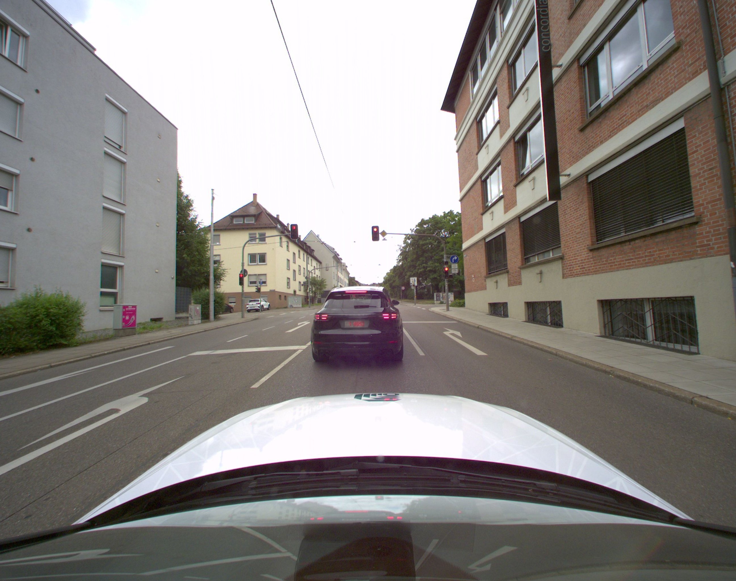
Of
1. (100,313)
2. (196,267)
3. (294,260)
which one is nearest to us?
(100,313)

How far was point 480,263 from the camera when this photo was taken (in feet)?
55.1

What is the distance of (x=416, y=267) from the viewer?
152 ft

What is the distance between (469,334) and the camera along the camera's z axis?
951 centimetres

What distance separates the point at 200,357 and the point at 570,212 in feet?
38.7

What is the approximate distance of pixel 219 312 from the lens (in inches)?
729

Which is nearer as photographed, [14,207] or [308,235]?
[14,207]

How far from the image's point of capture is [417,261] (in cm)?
4369

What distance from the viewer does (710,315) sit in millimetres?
5309

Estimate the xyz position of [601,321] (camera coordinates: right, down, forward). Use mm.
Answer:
(6584, 926, 7943)

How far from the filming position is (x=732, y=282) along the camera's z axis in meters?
4.84

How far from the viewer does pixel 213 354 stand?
740cm

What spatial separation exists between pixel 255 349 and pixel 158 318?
12965 mm

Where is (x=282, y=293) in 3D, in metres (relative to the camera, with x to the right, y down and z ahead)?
(-13.22, 0.64, 40.37)

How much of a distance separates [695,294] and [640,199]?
8.49ft

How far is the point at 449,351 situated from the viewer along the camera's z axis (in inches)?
277

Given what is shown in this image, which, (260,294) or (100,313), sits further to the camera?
(260,294)

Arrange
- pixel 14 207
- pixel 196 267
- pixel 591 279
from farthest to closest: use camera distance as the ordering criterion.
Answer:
1. pixel 196 267
2. pixel 14 207
3. pixel 591 279

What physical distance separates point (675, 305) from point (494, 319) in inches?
270

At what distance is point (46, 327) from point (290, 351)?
8165mm

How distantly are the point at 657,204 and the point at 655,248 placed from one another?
40.1 inches

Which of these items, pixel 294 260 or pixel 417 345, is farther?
pixel 294 260

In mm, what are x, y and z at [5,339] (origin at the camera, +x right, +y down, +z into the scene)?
(-10316, 1405, 7727)
